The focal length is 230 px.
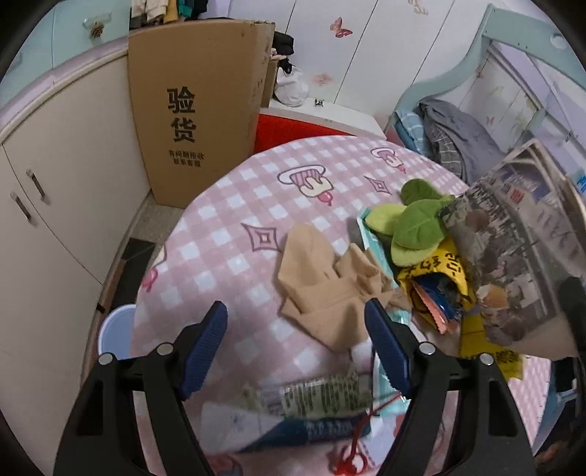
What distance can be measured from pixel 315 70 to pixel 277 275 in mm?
1335

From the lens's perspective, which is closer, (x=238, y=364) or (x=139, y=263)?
(x=238, y=364)

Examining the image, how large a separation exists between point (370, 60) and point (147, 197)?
140.3 centimetres

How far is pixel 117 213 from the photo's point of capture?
67.8 cm

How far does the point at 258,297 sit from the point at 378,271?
0.08 metres

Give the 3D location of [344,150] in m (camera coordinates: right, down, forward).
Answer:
(0.059, -0.112, 0.247)

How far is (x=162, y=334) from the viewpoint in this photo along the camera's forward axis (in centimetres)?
10.4

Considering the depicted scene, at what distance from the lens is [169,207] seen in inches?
38.37

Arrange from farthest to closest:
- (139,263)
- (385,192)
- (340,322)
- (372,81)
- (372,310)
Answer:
(372,81) > (139,263) > (385,192) > (340,322) > (372,310)

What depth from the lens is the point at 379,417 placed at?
0.10 m

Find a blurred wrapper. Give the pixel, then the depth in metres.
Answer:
[315, 399], 0.099 metres

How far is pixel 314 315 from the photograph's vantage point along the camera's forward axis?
0.12 metres

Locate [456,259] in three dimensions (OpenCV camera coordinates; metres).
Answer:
(0.109, 0.010, 0.124)

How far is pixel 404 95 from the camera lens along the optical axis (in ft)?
3.41

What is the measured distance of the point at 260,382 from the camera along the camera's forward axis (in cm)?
10.4

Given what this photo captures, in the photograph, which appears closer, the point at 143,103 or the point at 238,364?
the point at 238,364

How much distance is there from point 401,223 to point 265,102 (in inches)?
41.24

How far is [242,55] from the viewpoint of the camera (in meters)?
0.45
